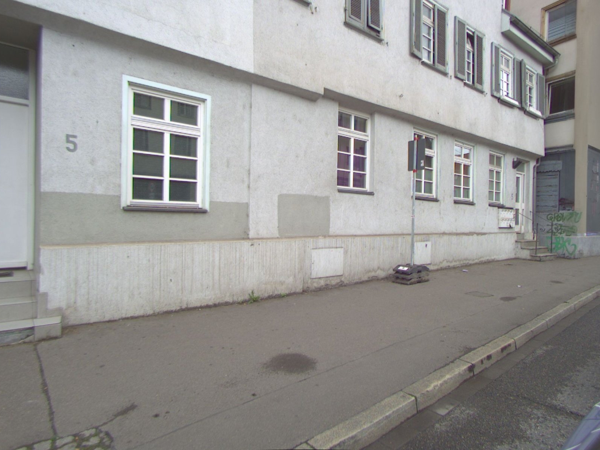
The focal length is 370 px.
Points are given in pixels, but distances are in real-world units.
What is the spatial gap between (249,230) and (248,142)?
1.37m

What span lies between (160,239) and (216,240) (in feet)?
2.57

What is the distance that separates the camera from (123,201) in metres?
4.93

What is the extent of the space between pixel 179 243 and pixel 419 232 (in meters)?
5.97

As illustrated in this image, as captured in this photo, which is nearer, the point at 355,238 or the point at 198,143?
the point at 198,143

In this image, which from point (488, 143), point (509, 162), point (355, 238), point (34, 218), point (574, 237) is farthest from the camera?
point (574, 237)

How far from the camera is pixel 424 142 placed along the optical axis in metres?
9.27

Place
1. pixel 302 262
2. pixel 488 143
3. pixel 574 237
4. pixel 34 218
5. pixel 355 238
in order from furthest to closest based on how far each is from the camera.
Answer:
1. pixel 574 237
2. pixel 488 143
3. pixel 355 238
4. pixel 302 262
5. pixel 34 218

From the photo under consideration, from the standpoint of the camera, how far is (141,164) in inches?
202

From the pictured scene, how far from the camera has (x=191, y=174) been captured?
18.4 ft

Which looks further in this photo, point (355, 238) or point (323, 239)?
point (355, 238)

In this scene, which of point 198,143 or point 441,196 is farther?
point 441,196

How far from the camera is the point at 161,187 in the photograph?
5.35m

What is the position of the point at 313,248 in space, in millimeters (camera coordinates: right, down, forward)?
(247, 408, 6758)

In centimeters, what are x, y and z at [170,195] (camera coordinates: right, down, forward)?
(-185, -41, 536)

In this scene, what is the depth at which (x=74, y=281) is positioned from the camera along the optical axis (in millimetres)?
4434

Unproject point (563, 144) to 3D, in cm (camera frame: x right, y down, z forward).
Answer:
(960, -281, 1330)

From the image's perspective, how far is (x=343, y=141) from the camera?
7.82 m

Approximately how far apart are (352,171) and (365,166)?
0.58 m

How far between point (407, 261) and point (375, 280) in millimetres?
1234

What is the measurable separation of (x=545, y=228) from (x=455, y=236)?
6.61 m

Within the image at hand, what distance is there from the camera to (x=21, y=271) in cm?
492

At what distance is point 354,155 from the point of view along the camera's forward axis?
25.6 feet
